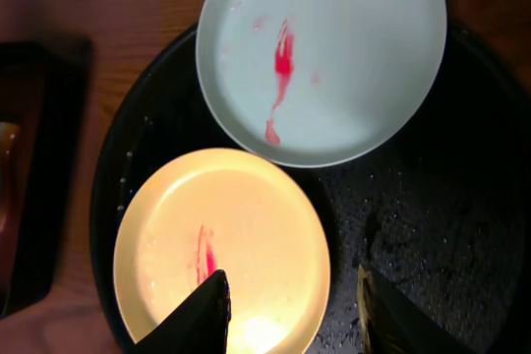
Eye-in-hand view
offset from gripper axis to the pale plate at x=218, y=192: Left 5.7 centimeters / down 5.5 centimeters
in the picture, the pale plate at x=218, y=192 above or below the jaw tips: Above
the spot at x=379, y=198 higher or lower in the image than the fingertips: Higher
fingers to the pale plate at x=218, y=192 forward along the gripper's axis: 17.0 centimeters
